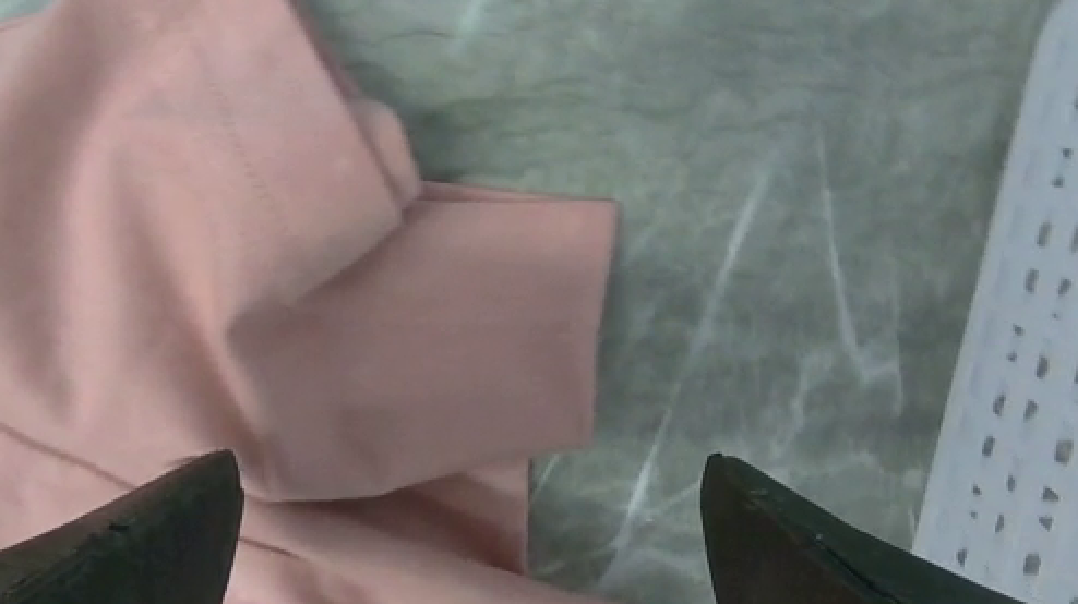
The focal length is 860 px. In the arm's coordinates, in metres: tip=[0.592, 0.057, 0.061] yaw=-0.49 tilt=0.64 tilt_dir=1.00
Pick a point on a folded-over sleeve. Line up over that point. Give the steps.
Folded-over sleeve: pixel (103, 216)
Spot straight below the gripper: (464, 410)
Error right in the picture ≈ -0.065 m
Error up in the picture ≈ 0.043 m
Picture right, in the arm's axes = (cos(yaw), sin(yaw)) = (cos(-0.49), sin(-0.49)) = (0.882, -0.471)
Picture up, in the arm's axes = (-sin(yaw), cos(yaw)) = (0.471, 0.882)
Move = error right × picture right + error up × picture up = -0.065 × (0.882, -0.471) + 0.043 × (0.471, 0.882) = (-0.037, 0.069) m
Goal = tip + move = (0.592, 0.057) + (-0.037, 0.069) = (0.555, 0.126) m
Length of the move = √((-0.037)² + 0.069²) = 0.078 m
Lined up before moving (within 0.02 m)? 0.078 ≥ 0.02, so no
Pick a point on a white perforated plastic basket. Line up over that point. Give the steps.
White perforated plastic basket: pixel (1050, 506)
Spot straight below the gripper: (464, 410)
Error right in the picture ≈ 0.133 m
Error up in the picture ≈ -0.023 m
Picture right, in the arm's axes = (cos(yaw), sin(yaw)) = (cos(-0.49), sin(-0.49)) = (0.882, -0.471)
Picture up, in the arm's axes = (-sin(yaw), cos(yaw)) = (0.471, 0.882)
Move = error right × picture right + error up × picture up = 0.133 × (0.882, -0.471) + (-0.023) × (0.471, 0.882) = (0.106, -0.083) m
Goal = tip + move = (0.592, 0.057) + (0.106, -0.083) = (0.698, -0.026) m
Length of the move = √(0.106² + (-0.083)²) = 0.135 m
Lined up before moving (within 0.02 m)? 0.135 ≥ 0.02, so no
